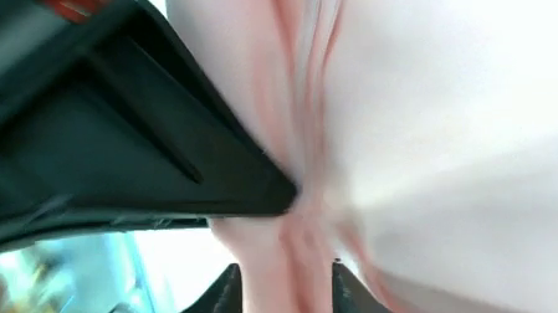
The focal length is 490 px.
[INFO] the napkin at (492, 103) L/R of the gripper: Right.
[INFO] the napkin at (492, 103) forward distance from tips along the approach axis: 0.6 cm.
